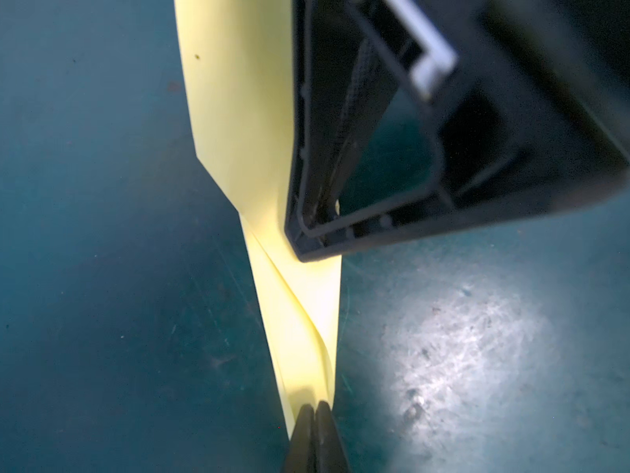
1. What's the depth of pixel (46, 403) in this frame? In mm, please.
about 115mm
2. So how far away from us is pixel (455, 317) in this picture? In mm, please.
about 98mm
3. camera distance: pixel (502, 395) less than pixel (16, 299)? (yes/no)
yes
